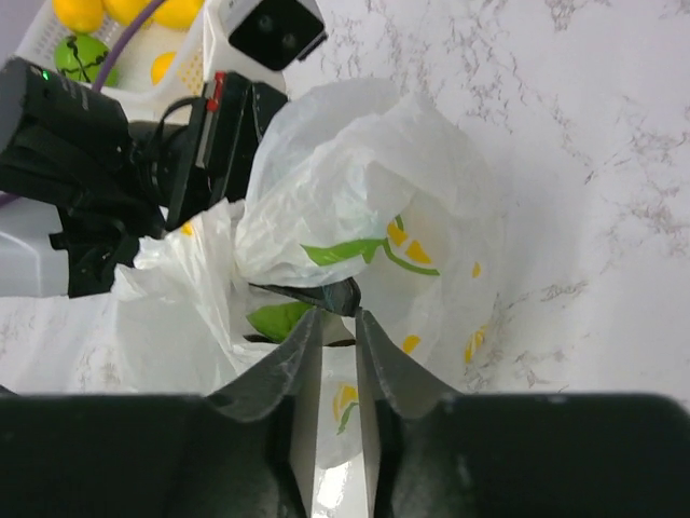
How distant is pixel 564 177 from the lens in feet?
1.262

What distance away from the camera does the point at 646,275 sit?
1.110ft

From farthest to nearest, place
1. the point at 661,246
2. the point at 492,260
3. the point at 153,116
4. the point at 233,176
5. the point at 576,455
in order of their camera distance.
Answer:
the point at 153,116 > the point at 661,246 > the point at 492,260 > the point at 233,176 > the point at 576,455

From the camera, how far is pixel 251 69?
0.231 meters

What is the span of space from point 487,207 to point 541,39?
256mm

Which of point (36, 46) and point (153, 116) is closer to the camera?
point (153, 116)

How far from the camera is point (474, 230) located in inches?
11.42

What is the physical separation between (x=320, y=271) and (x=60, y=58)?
66.5cm

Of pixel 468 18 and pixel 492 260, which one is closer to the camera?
pixel 492 260

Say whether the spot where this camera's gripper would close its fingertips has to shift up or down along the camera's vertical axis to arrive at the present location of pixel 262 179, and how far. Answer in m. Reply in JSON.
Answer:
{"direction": "up", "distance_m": 0.056}

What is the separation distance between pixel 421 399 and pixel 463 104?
0.432m

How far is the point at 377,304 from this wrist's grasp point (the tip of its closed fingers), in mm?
84

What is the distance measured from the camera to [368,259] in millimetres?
191

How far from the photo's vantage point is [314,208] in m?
0.180

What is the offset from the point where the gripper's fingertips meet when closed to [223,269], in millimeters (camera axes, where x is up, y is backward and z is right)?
(17, -30, -49)

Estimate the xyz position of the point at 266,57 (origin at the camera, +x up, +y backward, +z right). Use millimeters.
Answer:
(112, -232, -42)

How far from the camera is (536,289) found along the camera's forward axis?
1.199 feet

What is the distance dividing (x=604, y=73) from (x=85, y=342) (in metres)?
0.666

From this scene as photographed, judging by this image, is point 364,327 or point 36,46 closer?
point 364,327

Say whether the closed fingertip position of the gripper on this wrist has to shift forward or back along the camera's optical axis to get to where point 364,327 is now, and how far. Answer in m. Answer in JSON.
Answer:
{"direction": "back", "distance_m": 0.025}

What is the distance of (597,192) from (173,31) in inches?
25.35

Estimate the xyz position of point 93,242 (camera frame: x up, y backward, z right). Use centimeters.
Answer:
(1.2, -27.7, -16.6)

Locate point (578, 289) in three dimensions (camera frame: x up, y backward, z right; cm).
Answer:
(-2.5, -35.4, 19.9)

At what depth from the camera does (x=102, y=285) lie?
0.301m

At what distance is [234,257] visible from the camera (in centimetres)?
18.2

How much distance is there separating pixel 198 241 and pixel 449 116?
13.87 inches

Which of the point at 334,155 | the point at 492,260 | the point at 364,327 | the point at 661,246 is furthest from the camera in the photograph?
the point at 661,246
